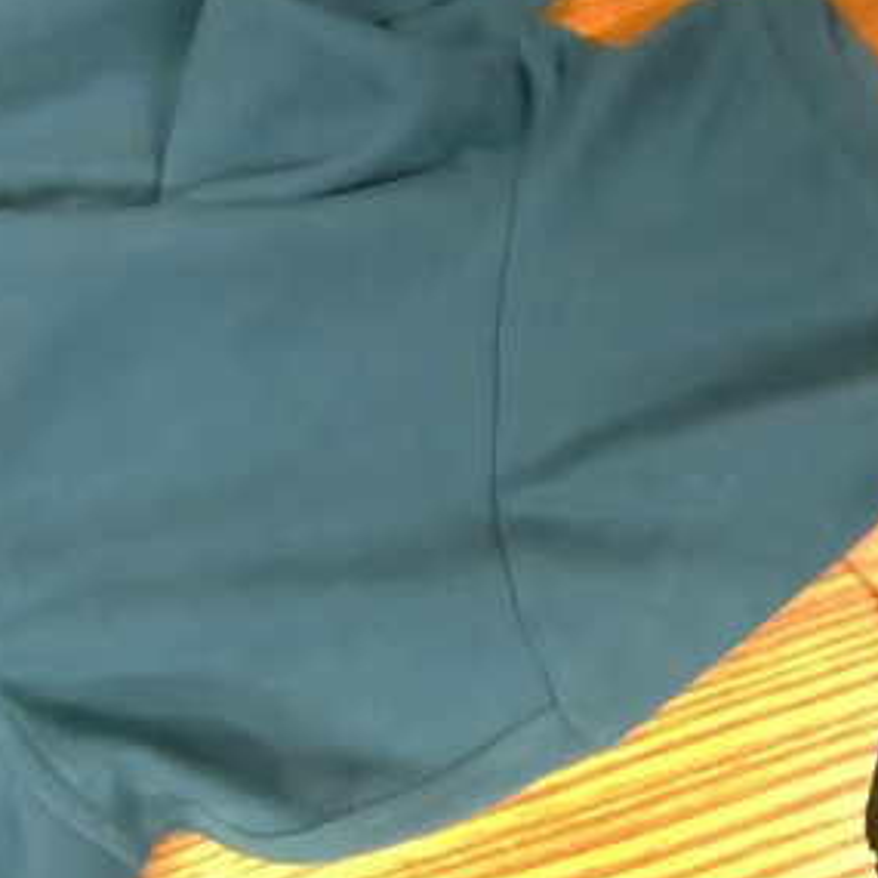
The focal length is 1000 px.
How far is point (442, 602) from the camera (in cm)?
30.1
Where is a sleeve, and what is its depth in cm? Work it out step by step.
Position in the image: (787, 300)
Opposite edges: (530, 131), (870, 529)
Apparent span = √((870 - 530)² + (529 - 131)²) = 523 px
Actual span ≈ 16.1 cm
Distance from the camera = focal length · actual span / apparent span = 1000 · 16.1 / 523 = 30.8 cm
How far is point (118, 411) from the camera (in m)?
0.319
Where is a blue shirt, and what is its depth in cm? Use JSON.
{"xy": [186, 368], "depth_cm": 31.9}
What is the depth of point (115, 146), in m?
0.333
